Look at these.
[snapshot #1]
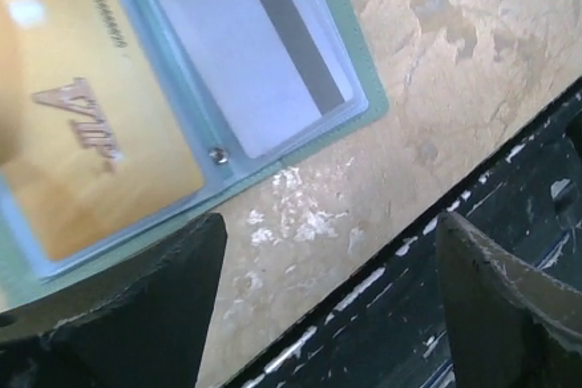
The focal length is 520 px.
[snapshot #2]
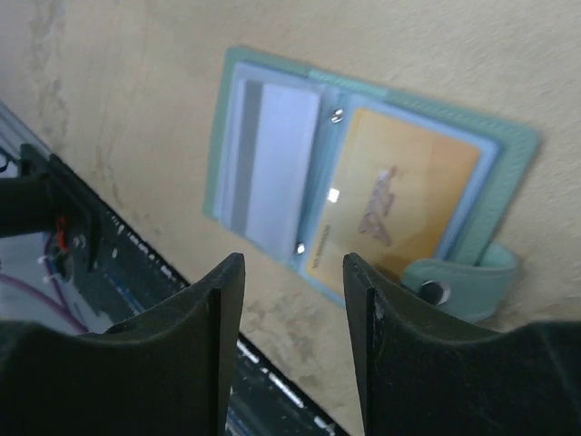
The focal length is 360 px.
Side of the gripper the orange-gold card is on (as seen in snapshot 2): right
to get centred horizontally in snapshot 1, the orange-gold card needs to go right.
